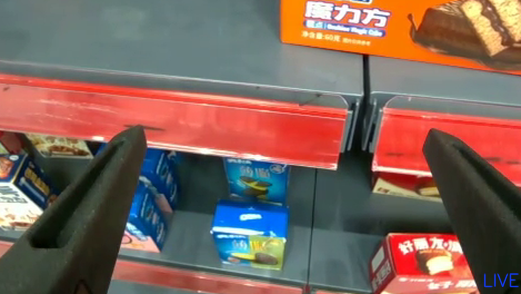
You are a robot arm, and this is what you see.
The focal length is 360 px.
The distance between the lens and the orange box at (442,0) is 20 centimeters.
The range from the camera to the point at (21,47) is 25 centimeters.
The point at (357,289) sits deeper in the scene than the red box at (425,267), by 9 centimeters.
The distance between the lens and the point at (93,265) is 8 centimeters.
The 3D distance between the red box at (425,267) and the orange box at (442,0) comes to 36 centimeters.
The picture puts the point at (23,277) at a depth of 7 centimeters.
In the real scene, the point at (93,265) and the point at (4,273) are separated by 2 centimeters, point to point.
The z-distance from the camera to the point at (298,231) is 59 centimeters.
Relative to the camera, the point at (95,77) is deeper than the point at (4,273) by 17 centimeters.
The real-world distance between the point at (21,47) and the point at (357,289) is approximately 51 centimeters.
